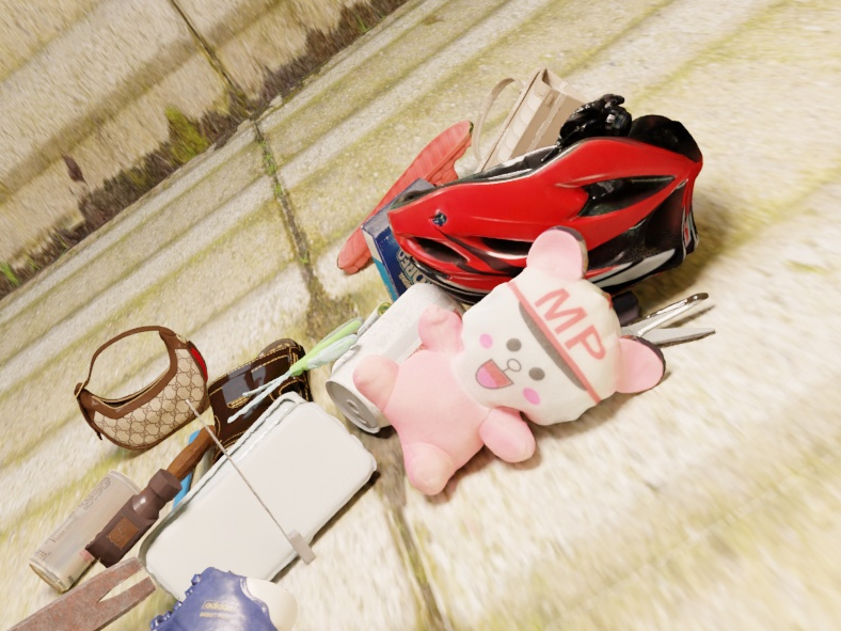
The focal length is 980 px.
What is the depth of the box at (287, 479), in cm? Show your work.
Opposite edges: (340, 422), (172, 596)
Real size across the line of sight ≈ 20.9 cm
Size in the image = √((340 - 172)² + (596 - 422)²) = 242 px
Depth = focal length × real size / size in the image = 980 × 20.9 / 242 = 84.6 cm
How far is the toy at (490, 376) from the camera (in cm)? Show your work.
Opposite edges: (420, 493), (649, 343)
Real size across the line of sight ≈ 21.0 cm
Size in the image = √((649 - 420)² + (493 - 343)²) = 274 px
Depth = focal length × real size / size in the image = 980 × 21.0 / 274 = 75.1 cm
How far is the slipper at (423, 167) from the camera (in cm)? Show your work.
Opposite edges: (471, 130), (337, 265)
Real size across the line of sight ≈ 24.5 cm
Size in the image = √((471 - 337)² + (265 - 130)²) = 190 px
Depth = focal length × real size / size in the image = 980 × 24.5 / 190 = 126.4 cm
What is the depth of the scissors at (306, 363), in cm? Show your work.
Opposite edges: (227, 419), (365, 323)
Real size across the line of sight ≈ 16.0 cm
Size in the image = √((365 - 227)² + (419 - 323)²) = 168 px
Depth = focal length × real size / size in the image = 980 × 16.0 / 168 = 93.3 cm
